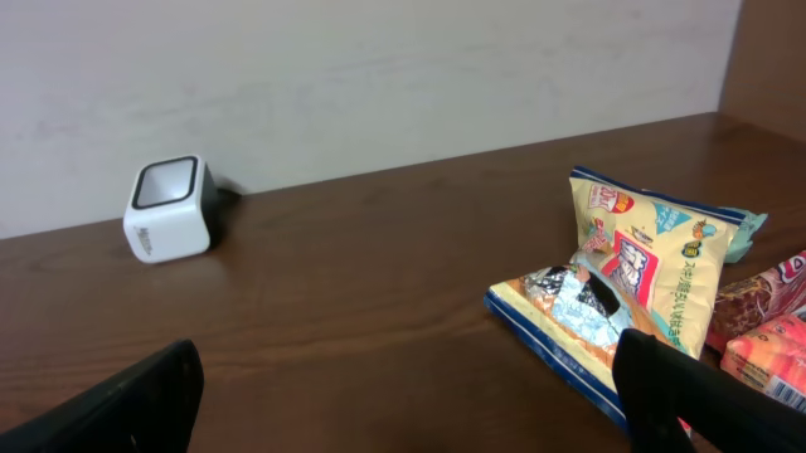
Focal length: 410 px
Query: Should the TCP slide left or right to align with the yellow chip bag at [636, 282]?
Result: right
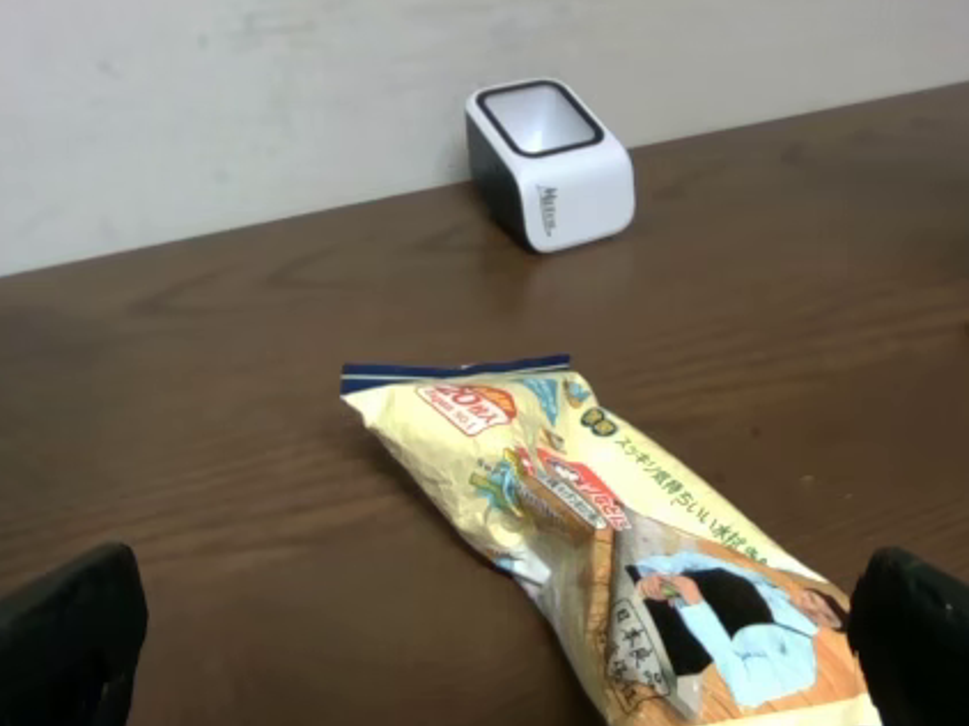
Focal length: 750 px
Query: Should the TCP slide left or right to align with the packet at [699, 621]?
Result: right
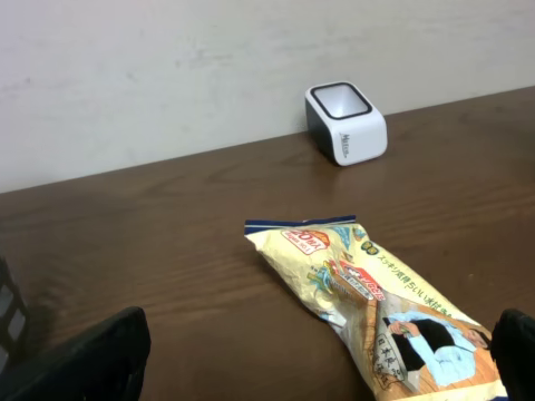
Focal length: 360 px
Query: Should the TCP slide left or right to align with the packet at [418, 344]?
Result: right
